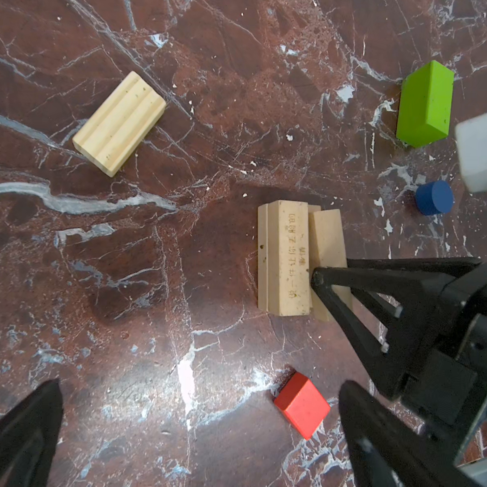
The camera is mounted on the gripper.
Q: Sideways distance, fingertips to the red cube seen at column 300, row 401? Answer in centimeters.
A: right: 7.4 centimeters
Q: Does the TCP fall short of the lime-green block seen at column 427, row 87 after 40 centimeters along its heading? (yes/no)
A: no
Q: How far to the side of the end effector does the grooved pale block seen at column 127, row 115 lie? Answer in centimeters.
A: left: 4.7 centimeters
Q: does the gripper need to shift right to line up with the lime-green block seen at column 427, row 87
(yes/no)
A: yes
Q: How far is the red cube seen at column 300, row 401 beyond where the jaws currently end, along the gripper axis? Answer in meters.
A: ~0.070 meters
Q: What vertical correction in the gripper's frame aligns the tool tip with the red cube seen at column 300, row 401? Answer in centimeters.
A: down: 10.2 centimeters
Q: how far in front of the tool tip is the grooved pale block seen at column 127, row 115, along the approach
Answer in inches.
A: ~5.3 inches
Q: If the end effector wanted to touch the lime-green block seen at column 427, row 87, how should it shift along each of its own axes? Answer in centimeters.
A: right: 21.0 centimeters, then up: 9.5 centimeters, then forward: 21.9 centimeters
